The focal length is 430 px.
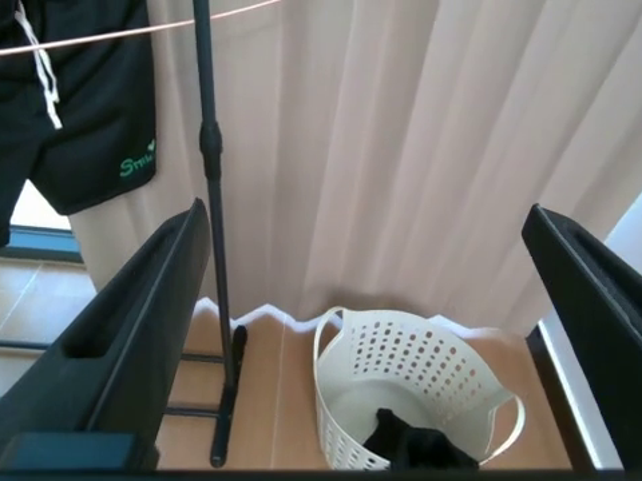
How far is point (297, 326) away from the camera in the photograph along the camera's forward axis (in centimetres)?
143.0

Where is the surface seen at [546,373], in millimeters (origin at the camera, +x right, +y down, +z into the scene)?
(722, 427, 1343)

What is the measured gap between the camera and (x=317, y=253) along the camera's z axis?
1.194 metres

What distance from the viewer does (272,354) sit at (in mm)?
1355

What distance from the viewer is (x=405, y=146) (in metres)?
0.932

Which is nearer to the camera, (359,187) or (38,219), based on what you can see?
(359,187)

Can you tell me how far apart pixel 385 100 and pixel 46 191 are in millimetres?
668

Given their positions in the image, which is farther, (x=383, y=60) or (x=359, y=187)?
(x=359, y=187)

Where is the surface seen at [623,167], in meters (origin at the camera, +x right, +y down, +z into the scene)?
(0.720, -0.173, 0.988)

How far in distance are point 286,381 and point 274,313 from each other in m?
0.243

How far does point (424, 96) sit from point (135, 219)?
0.815m

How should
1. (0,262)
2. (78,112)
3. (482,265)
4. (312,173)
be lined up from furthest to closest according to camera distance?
(0,262) → (482,265) → (312,173) → (78,112)

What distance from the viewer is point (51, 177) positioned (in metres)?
0.761

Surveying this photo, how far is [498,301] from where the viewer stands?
1366 mm

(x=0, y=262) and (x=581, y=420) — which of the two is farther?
(x=0, y=262)

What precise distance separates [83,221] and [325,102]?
0.697 meters

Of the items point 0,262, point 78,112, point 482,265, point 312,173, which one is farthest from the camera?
point 0,262

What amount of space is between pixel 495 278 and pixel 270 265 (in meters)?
0.681

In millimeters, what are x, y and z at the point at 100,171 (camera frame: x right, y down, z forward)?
(-417, -130, 824)

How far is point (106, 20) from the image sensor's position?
0.654 meters

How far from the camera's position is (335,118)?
2.926ft

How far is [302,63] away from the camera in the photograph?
0.844m

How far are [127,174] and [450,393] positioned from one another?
96.2 cm
